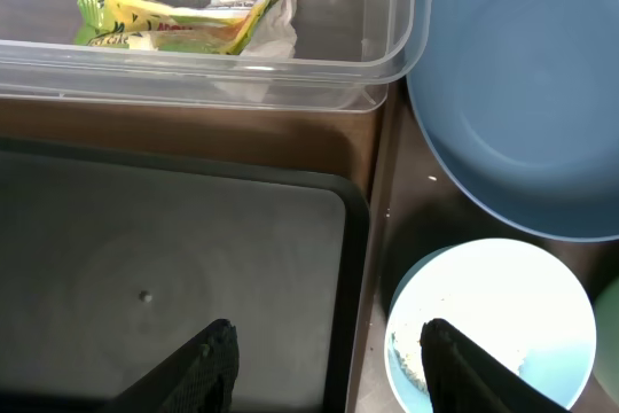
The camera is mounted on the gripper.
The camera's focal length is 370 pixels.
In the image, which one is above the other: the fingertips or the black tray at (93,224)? the black tray at (93,224)
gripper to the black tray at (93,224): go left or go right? left
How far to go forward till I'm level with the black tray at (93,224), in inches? 5.4 in
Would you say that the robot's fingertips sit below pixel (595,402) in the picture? no
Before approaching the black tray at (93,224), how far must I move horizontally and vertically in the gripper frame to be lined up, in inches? left by 5.9 in, down by 1.7 in
